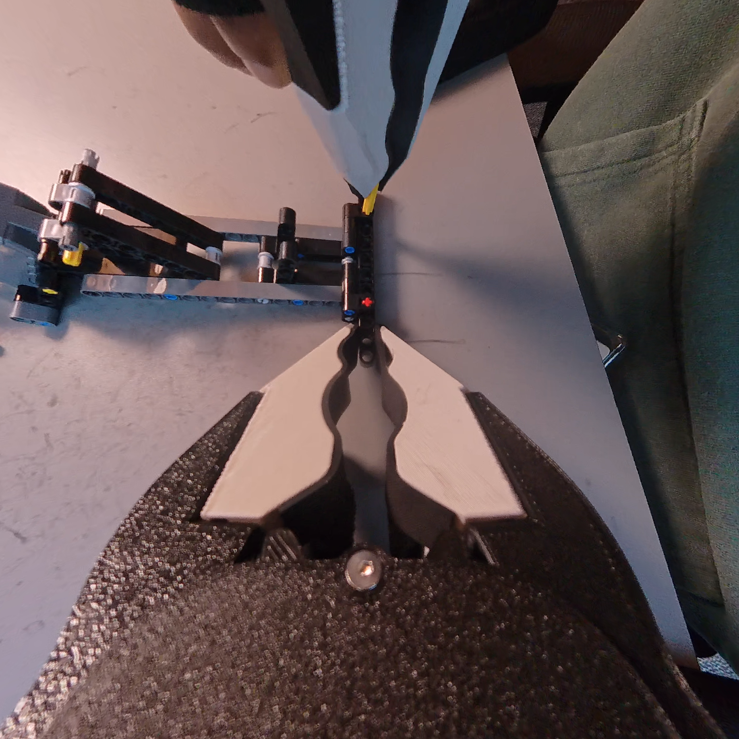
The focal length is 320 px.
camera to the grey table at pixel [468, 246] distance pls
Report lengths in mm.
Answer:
169
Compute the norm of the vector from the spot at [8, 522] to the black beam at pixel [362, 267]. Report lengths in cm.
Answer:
18.6
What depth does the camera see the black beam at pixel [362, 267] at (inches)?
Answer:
6.1
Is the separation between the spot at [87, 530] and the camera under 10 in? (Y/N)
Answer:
Y
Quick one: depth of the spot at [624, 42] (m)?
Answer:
0.149
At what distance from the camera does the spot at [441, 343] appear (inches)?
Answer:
6.2
